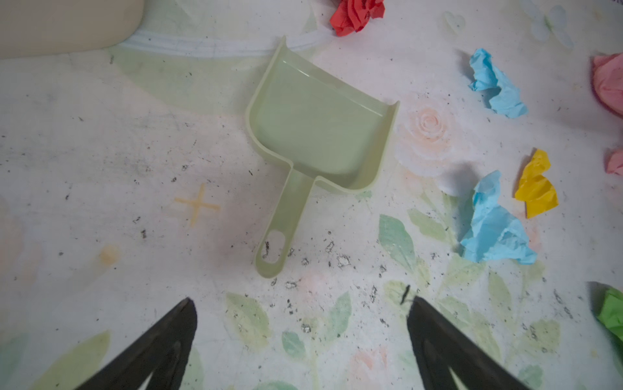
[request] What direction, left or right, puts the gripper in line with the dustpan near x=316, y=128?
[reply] Right
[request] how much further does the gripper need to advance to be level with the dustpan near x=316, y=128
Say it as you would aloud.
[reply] Six inches
